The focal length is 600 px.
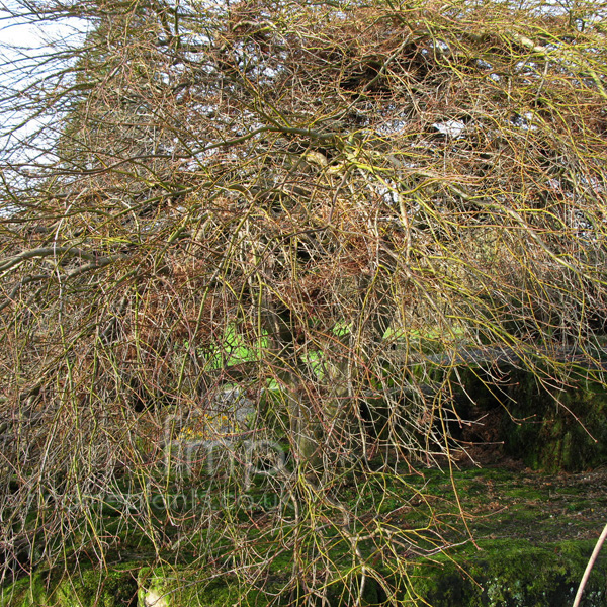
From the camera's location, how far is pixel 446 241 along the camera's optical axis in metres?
5.13

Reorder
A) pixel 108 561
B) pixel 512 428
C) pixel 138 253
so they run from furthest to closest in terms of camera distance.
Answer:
pixel 512 428, pixel 108 561, pixel 138 253

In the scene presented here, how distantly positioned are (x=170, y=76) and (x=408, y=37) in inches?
81.1

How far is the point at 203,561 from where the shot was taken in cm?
341

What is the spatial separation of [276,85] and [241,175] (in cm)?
180

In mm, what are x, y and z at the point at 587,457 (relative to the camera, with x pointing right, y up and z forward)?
(3312, -1801, 6949)

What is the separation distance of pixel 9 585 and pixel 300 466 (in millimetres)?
2558

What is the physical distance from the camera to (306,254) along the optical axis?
5844 mm

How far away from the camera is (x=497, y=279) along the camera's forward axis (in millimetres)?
4258

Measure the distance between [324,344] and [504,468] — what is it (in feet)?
16.6

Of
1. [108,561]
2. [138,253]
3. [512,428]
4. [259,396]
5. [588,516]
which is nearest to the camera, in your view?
[259,396]

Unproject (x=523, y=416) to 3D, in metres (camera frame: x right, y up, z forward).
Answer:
(2.81, -1.44, 7.59)

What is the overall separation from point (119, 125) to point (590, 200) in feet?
12.4

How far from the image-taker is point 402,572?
2.96 metres

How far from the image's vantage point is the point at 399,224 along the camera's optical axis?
3.79m

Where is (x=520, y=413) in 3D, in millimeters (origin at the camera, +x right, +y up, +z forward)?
(2769, -1401, 7598)

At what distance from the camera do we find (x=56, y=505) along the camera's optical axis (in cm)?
323

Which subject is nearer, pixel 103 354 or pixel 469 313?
pixel 103 354

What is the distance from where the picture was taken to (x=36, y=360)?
12.7 ft

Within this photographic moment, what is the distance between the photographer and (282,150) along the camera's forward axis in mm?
4062

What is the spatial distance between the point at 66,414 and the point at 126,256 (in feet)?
3.18

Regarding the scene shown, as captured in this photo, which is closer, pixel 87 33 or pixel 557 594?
pixel 557 594

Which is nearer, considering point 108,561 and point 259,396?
point 259,396
